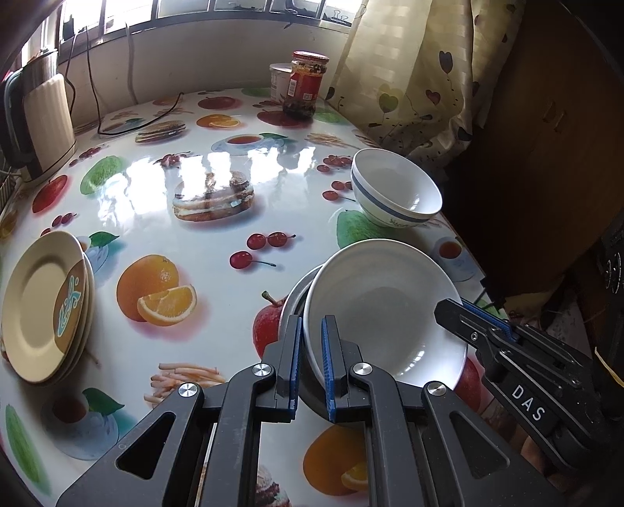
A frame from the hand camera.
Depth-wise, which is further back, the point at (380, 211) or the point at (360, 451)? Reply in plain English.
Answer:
The point at (380, 211) is farther.
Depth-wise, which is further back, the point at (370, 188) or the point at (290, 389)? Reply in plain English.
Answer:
The point at (370, 188) is farther.
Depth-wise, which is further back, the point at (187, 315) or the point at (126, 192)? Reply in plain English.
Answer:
The point at (126, 192) is farther.
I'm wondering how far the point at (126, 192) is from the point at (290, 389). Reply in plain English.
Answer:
Just about 11.6 inches.
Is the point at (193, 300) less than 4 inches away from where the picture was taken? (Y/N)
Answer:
N.
